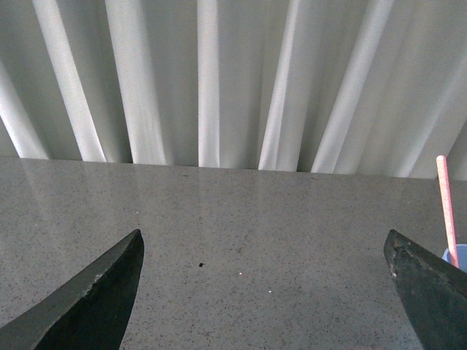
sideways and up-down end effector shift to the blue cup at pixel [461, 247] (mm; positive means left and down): (-249, 160)
